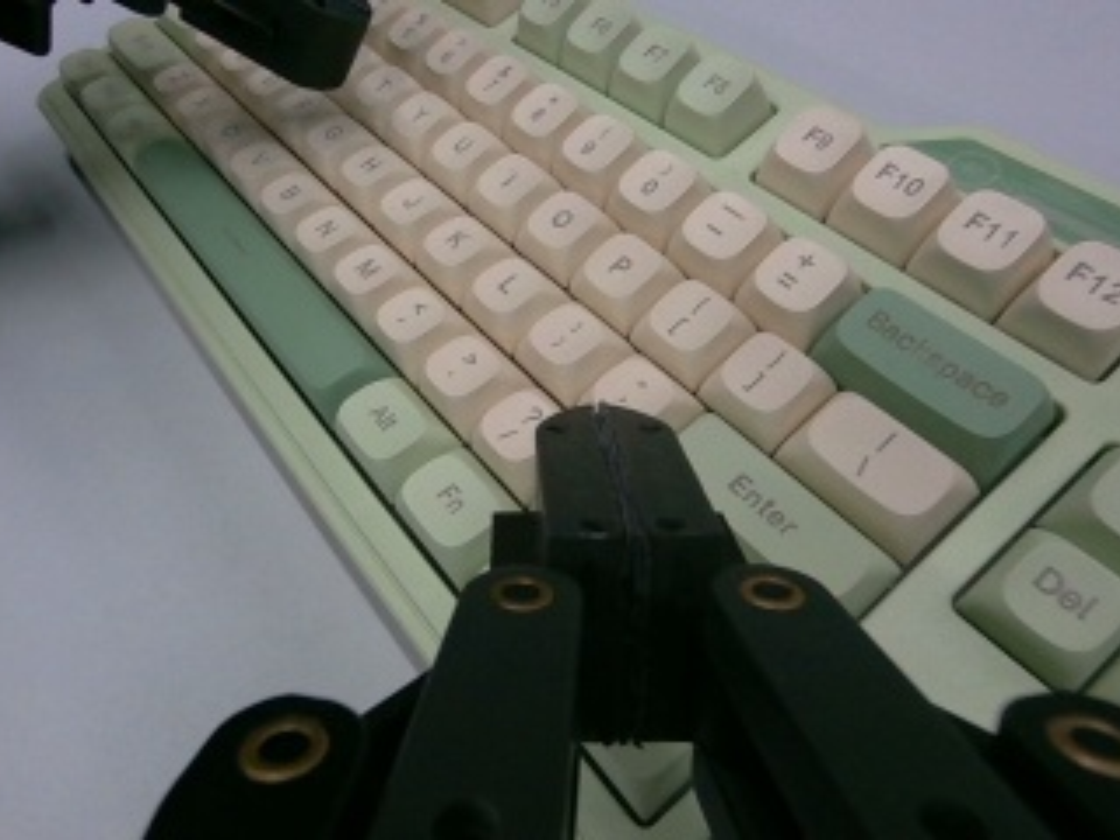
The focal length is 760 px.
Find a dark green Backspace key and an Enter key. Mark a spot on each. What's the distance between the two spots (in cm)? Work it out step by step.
Dark green Backspace key: at (939, 358), depth ~ 12.5 cm
Enter key: at (761, 505), depth ~ 12.3 cm
Difference in the image plane ~ 3.9 cm
Depth difference = 12.5 - 12.3 = 0.2 cm
Total distance = sqrt(difference in the image plane**2 + depth difference**2) = sqrt(3.9**2 + 0.2**2) = 3.9 cm
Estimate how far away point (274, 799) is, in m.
0.051
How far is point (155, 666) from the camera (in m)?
0.160
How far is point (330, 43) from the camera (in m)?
0.176
